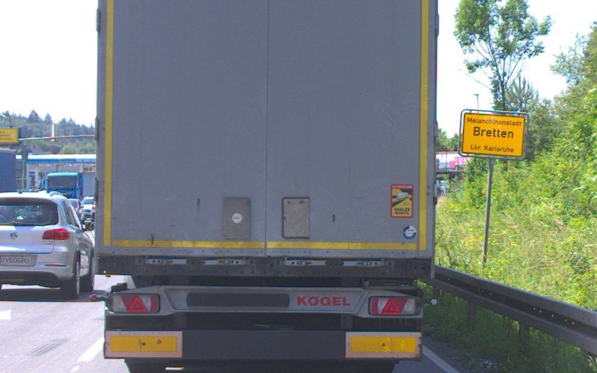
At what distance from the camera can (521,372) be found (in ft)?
57.2

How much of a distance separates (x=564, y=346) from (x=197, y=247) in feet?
10.6

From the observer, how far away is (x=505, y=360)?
60.9ft

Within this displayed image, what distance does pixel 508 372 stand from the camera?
1766cm

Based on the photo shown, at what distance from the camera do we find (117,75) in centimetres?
1382

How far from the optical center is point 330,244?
13780 mm

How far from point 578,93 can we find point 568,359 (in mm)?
47982

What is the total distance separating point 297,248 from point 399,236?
758 mm

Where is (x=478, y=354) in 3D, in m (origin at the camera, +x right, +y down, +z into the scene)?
(1.93, 1.79, 20.14)

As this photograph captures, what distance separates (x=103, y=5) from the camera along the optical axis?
13.8 meters

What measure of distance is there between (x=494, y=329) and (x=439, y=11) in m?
5.96

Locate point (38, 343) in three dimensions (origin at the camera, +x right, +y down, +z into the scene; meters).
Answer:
(-2.77, 1.66, 20.06)

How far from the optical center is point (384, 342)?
45.7 ft

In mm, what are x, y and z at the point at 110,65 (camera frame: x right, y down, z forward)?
(-1379, -880, 13786)

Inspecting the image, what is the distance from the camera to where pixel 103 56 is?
45.1 feet

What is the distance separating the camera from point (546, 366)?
17.1 m

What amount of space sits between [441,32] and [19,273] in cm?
1566
